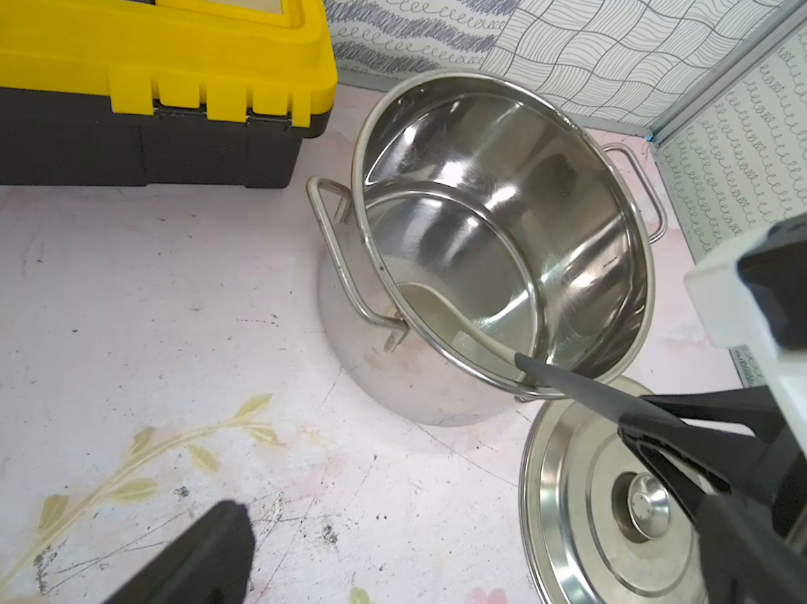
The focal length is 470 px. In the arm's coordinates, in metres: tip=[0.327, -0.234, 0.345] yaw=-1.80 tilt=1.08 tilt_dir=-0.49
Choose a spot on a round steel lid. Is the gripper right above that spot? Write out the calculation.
Round steel lid: at (610, 538)
Where the gripper would land: (284, 558)
Offset right in the image ≈ 0.297 m
Offset up in the image ≈ 0.015 m
Image right, in the arm's axes = (cos(yaw), sin(yaw)) = (cos(-1.80), sin(-1.80)) = (-0.227, -0.974)
Image up, in the arm's axes = (-sin(yaw), cos(yaw)) = (0.974, -0.227)
Move = offset right · image right + offset up · image up = 0.297 · (-0.227, -0.974) + 0.015 · (0.974, -0.227) = (-0.053, -0.293) m
Target = tip + move = (0.327, -0.234) + (-0.053, -0.293) = (0.274, -0.527) m
Length of the move = √((-0.053)² + (-0.293)²) = 0.298 m
Lined up (within 0.02 m)? 0.298 ≥ 0.02, so no
